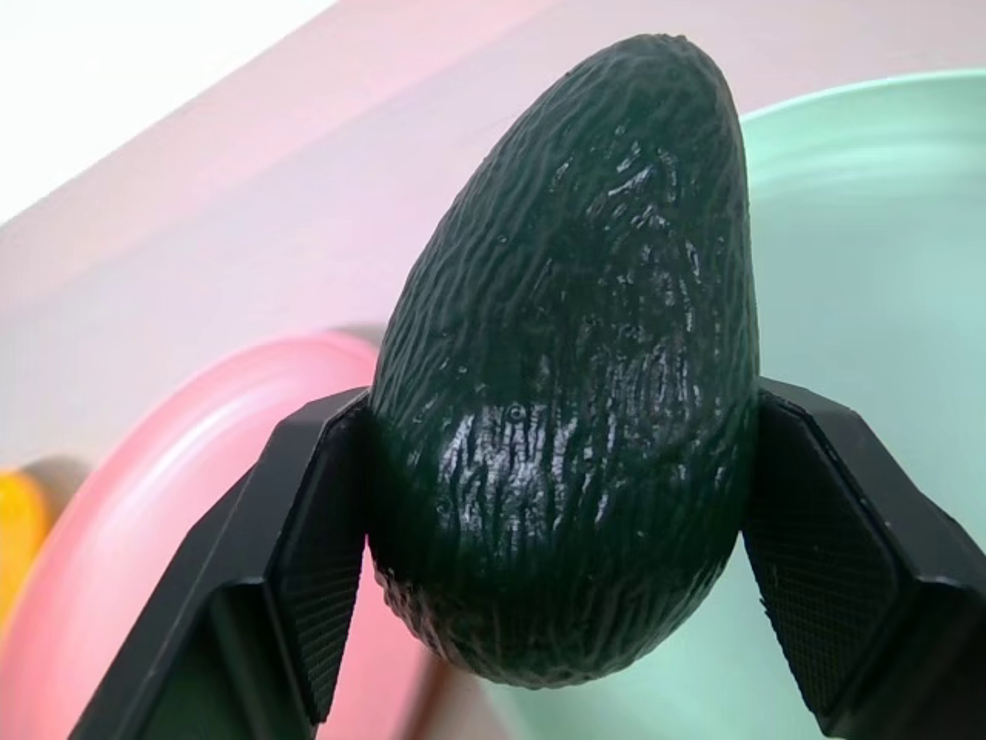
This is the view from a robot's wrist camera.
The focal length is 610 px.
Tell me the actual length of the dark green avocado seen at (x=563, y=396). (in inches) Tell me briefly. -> The longest side of the dark green avocado seen at (x=563, y=396) is approximately 3.5 inches.
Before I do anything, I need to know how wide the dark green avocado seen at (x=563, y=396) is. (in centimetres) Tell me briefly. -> Width-wise, the dark green avocado seen at (x=563, y=396) comes in at 5.1 centimetres.
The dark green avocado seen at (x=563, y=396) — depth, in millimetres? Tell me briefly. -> The depth of the dark green avocado seen at (x=563, y=396) is 71 millimetres.
